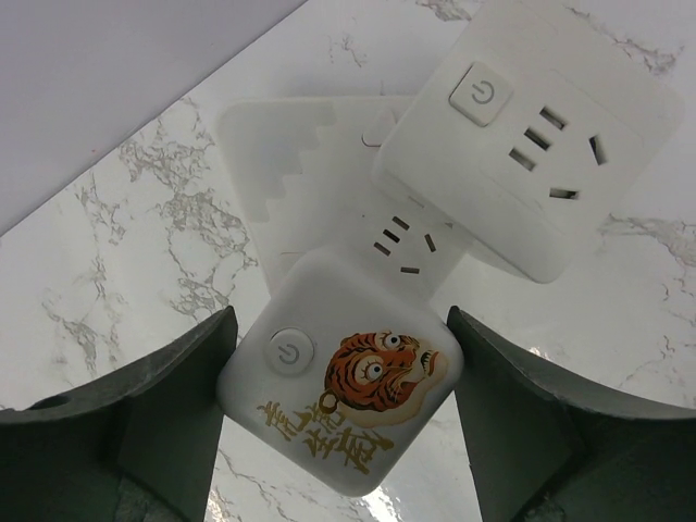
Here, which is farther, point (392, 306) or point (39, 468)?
point (392, 306)

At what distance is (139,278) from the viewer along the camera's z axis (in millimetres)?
236

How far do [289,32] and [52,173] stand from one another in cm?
15.8

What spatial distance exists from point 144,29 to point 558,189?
21.8cm

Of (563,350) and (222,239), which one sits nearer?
(563,350)

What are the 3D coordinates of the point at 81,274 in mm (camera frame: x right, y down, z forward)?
(-154, 7, 245)

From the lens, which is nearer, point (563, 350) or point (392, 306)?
point (392, 306)

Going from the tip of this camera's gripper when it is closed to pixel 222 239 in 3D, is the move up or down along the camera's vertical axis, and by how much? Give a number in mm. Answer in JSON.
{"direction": "up", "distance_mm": 33}

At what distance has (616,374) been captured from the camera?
184mm

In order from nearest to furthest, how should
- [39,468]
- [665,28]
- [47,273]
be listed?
[39,468], [665,28], [47,273]

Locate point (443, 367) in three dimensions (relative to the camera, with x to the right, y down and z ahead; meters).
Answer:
(0.024, 0.026, 0.106)

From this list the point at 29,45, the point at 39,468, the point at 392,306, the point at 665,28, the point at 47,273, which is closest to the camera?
the point at 39,468

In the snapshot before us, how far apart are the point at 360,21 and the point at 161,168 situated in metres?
0.133

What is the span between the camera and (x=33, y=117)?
0.758ft

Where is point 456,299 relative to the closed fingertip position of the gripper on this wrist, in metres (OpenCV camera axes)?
(0.054, -0.003, 0.051)

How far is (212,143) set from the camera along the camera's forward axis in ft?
0.756

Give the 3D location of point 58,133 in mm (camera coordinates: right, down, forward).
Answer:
(-160, -72, 234)

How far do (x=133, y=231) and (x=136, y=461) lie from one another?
188mm

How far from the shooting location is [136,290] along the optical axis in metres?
0.236

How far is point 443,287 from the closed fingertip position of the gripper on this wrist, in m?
0.071

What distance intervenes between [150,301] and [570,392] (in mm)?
216

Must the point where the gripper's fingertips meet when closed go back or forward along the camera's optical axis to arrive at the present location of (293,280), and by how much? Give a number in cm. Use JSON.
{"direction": "back", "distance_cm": 3.9}

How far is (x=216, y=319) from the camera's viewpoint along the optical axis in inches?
5.25

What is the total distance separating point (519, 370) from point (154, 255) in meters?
0.205

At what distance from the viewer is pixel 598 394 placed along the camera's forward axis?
0.255 feet

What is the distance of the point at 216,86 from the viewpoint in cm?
23.1

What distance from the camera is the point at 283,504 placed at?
0.213 meters
